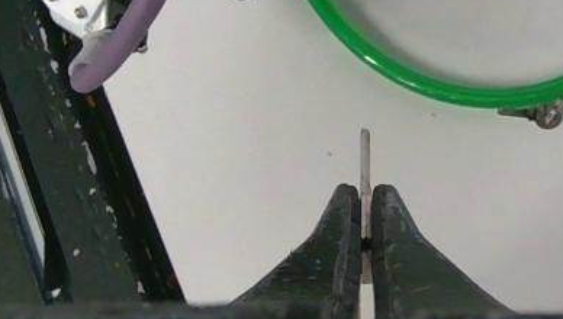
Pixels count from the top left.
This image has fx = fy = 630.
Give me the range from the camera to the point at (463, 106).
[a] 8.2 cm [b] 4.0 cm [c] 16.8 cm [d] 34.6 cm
d
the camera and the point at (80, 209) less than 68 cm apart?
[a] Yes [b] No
a
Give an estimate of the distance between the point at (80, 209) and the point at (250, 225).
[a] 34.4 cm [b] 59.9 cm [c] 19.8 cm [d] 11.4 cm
d
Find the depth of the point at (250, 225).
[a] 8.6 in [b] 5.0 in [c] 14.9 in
c
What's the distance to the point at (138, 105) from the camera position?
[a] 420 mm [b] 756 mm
a
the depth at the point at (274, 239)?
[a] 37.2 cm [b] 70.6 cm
a
